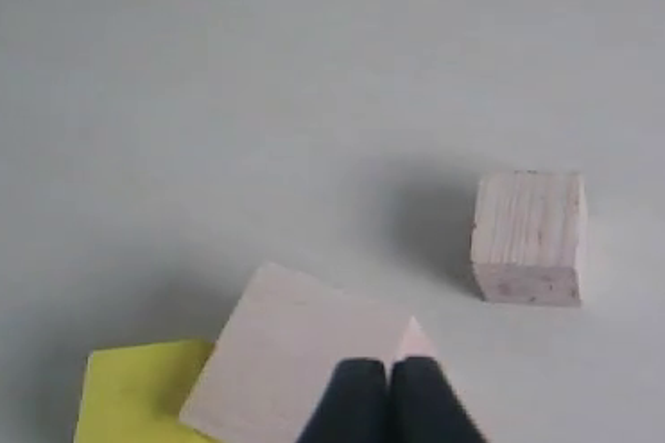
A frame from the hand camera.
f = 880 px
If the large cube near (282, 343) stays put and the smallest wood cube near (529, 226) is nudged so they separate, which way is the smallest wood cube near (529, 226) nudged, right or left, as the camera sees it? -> right
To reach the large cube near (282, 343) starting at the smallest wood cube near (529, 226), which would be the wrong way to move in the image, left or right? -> right
